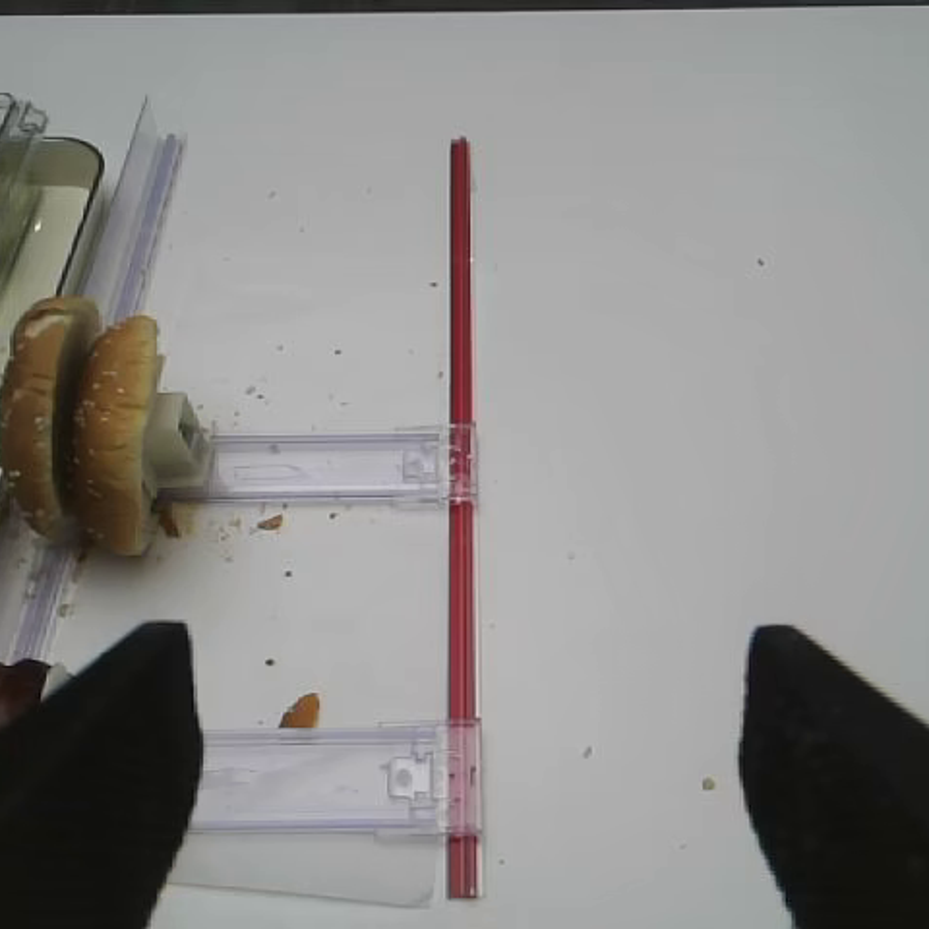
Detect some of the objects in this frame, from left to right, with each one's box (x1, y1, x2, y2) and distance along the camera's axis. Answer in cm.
sesame burger bun: [72, 315, 163, 555]; 33.5 cm
clear plastic rail: [190, 720, 480, 836]; 33.0 cm
brown crumb: [279, 693, 319, 728]; 34.4 cm
red rod: [447, 137, 480, 900]; 31.6 cm

